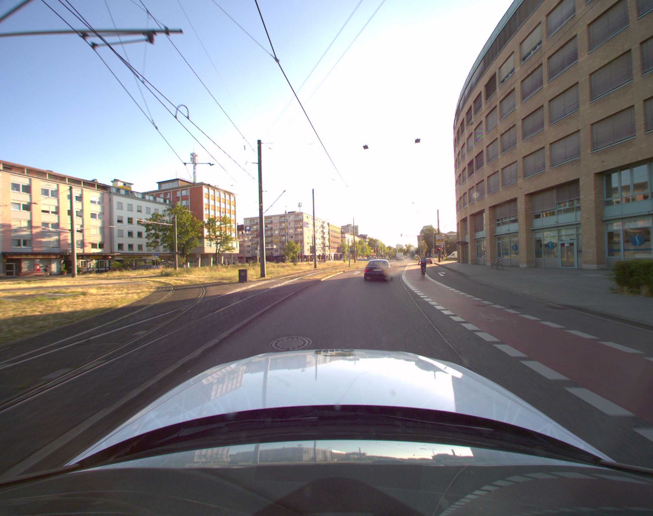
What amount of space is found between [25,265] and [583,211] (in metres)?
72.3

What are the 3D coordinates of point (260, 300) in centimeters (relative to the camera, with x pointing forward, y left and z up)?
(892, 256, -158)

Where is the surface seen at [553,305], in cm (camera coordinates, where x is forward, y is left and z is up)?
(769, -702, -153)

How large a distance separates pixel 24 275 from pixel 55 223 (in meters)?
9.51

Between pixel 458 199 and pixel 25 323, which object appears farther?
pixel 458 199

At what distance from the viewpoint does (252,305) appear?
787 cm

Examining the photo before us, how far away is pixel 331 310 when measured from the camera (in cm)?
729

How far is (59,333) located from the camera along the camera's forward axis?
545 cm

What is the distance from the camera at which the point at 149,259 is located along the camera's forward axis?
58196mm

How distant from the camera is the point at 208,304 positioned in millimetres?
8656

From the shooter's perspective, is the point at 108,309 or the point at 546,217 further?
the point at 546,217

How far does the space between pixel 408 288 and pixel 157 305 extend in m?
10.6

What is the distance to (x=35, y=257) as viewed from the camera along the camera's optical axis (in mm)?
40754

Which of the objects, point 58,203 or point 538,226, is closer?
point 538,226

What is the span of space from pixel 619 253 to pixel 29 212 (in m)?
73.8

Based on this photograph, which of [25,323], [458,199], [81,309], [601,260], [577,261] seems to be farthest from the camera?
[458,199]

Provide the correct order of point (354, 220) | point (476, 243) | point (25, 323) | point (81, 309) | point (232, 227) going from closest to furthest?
point (25, 323), point (81, 309), point (476, 243), point (354, 220), point (232, 227)

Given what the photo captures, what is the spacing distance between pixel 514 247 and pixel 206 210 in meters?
68.2

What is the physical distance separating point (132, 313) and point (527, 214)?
2930 centimetres

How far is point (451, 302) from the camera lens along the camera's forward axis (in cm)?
821

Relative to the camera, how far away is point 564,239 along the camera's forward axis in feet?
66.3

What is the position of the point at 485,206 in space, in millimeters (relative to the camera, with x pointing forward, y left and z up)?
(29243, -18461, 5887)

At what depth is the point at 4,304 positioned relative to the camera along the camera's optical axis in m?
8.34
